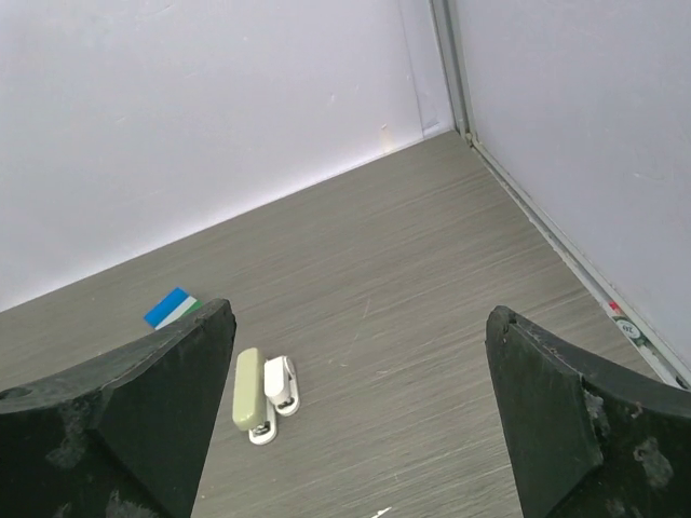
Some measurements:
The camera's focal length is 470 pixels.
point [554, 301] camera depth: 19.6in
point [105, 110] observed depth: 27.8in
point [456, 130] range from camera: 31.9in
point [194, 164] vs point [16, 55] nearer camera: Point [16, 55]
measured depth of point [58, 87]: 26.7in
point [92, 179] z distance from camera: 30.3in
